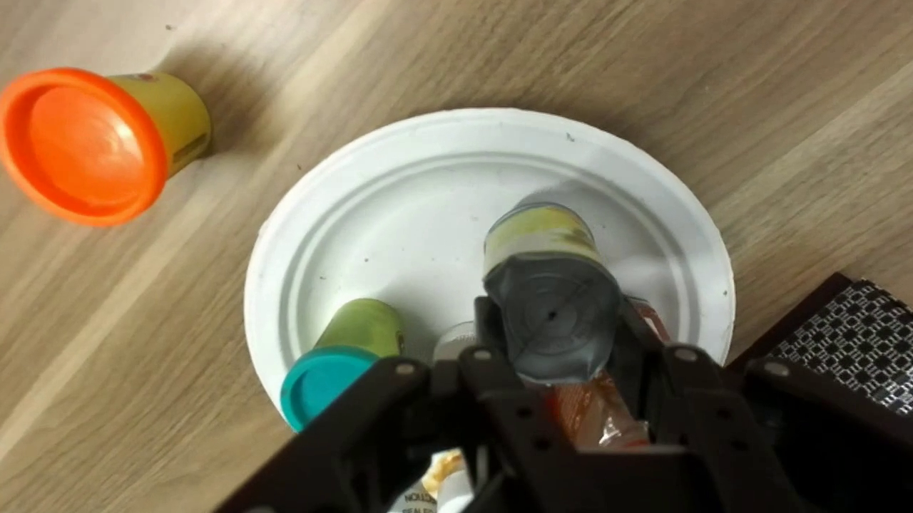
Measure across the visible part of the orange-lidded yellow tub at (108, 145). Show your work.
Physical size ≈ 4.9 cm
Edges: (105, 76), (105, 226)
Size in pixels = 226 - 76 = 150 px
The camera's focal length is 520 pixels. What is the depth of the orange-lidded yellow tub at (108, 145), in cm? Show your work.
Depth = focal length * physical size / size in pixels = 520 * 4.9 / 150 = 17.0 cm
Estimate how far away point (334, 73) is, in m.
0.206
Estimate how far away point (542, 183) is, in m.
0.216
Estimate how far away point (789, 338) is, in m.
0.235
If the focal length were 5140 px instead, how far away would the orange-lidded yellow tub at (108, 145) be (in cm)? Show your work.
Depth = focal length * physical size / size in pixels = 5140 * 4.9 / 150 = 167.9 cm
